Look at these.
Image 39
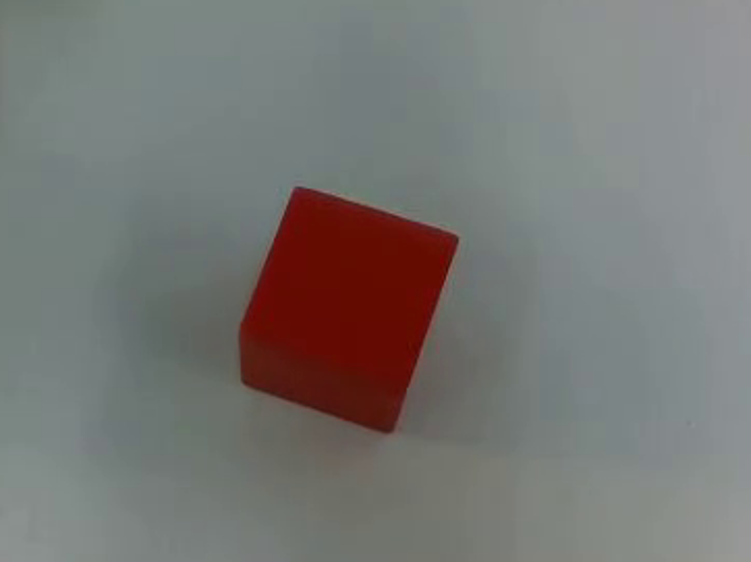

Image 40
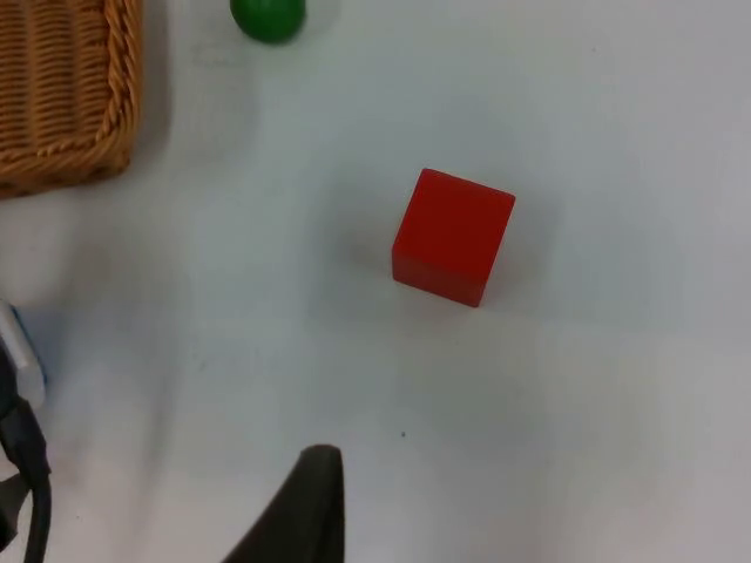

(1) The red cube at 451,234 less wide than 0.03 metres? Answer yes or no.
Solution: no
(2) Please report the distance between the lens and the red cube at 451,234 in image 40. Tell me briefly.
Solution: Estimated at 0.344 metres.
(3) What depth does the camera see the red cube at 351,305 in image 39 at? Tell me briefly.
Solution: It's about 0.344 metres away.
